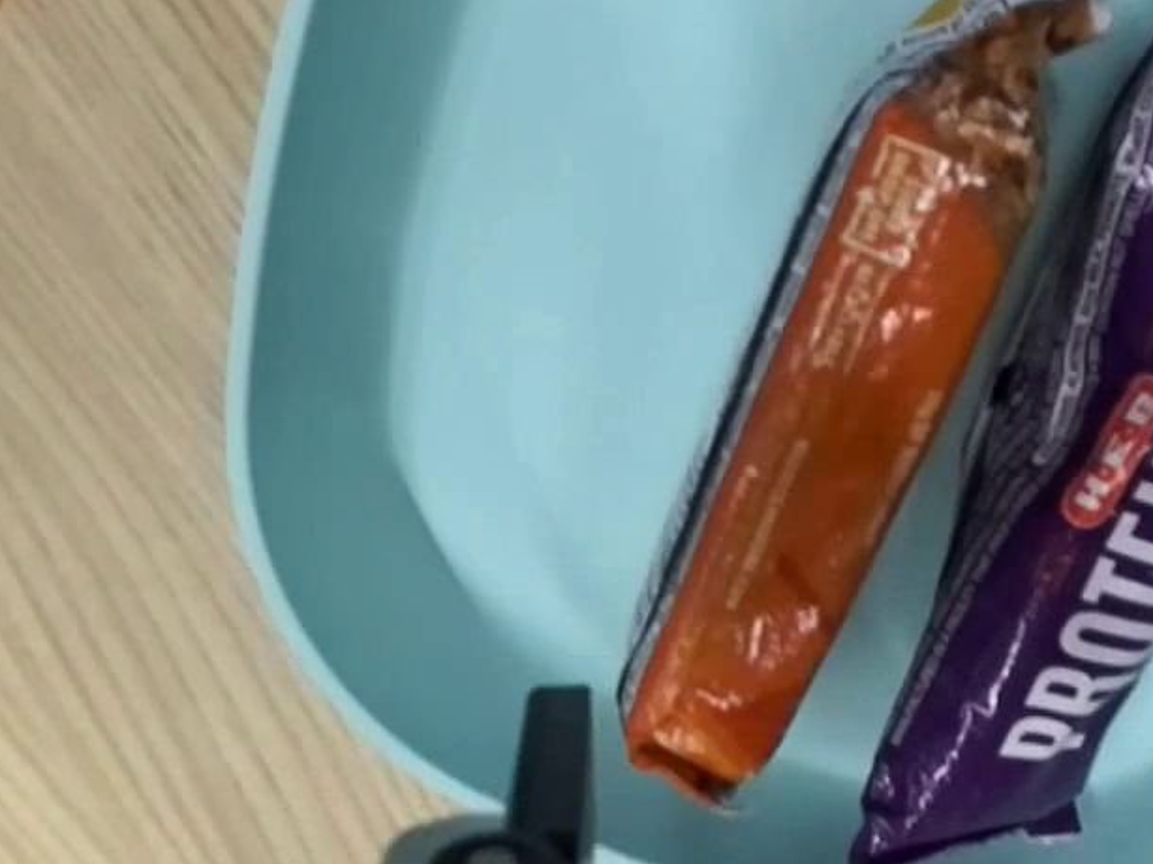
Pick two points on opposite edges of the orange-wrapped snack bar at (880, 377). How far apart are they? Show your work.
Actual span ≈ 2.7 cm
Edges: (759, 325), (949, 407)
Span in pixels = √((949 - 759)² + (407 - 325)²) = 207 px
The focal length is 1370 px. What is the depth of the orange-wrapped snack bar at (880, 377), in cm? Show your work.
Distance from the camera = focal length × actual span / span in pixels = 1370 × 2.7 / 207 = 17.9 cm
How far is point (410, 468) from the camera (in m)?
0.236
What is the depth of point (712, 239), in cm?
21.6
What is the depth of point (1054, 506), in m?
0.187
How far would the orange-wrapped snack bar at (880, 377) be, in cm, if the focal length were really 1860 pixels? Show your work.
Distance from the camera = focal length × actual span / span in pixels = 1860 × 2.7 / 207 = 24.3 cm
